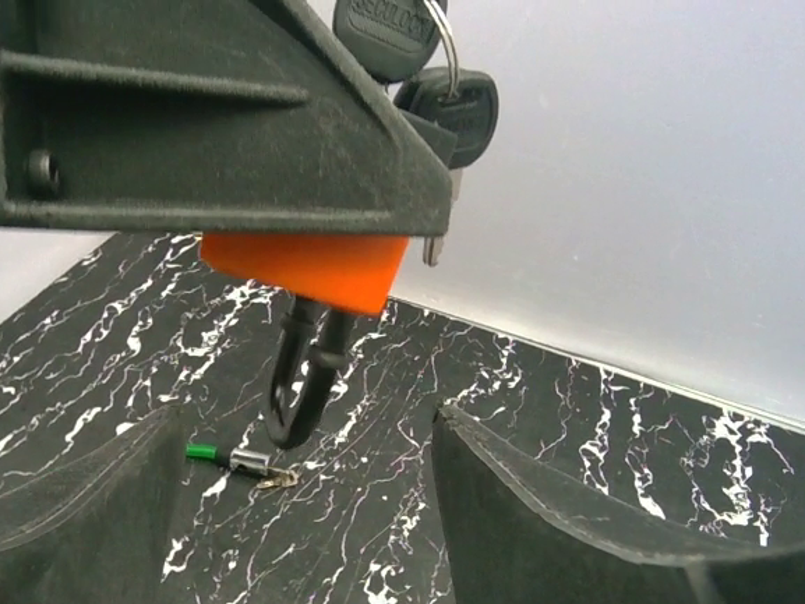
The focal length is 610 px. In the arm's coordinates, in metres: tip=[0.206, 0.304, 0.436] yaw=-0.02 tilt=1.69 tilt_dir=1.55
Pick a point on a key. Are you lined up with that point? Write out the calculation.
Key: pixel (384, 28)
Where the gripper would land if lowered straight down: (305, 418)
Gap right in the picture ≈ 0.017 m
Gap up in the picture ≈ 0.035 m
Picture right, in the arm's axes = (cos(yaw), sin(yaw)) = (cos(-0.02), sin(-0.02)) = (1.000, -0.020)
Picture up, in the arm's axes = (-sin(yaw), cos(yaw)) = (0.020, 1.000)
Move = gap right × picture right + gap up × picture up = 0.017 × (1.000, -0.020) + 0.035 × (0.020, 1.000) = (0.018, 0.035) m
Target = tip + move = (0.206, 0.304) + (0.018, 0.035) = (0.224, 0.339) m
Length of the move = √(0.018² + 0.035²) = 0.039 m
Lined up (within 0.02 m)? 0.039 ≥ 0.02, so no
